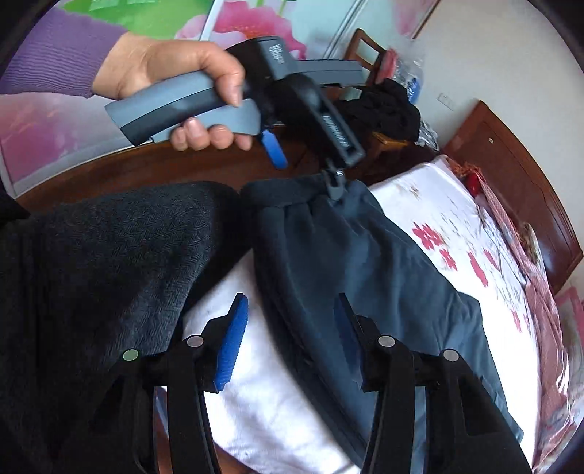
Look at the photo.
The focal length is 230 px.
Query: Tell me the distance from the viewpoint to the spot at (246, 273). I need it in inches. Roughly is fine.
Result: About 8 inches
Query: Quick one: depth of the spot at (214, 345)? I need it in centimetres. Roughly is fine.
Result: About 7 centimetres
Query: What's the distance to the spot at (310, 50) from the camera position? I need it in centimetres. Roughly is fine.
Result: About 90 centimetres
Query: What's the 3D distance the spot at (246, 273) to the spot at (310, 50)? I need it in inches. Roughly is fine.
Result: About 52 inches
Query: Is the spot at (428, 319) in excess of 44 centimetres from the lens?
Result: No
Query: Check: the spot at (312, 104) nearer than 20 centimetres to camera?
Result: Yes
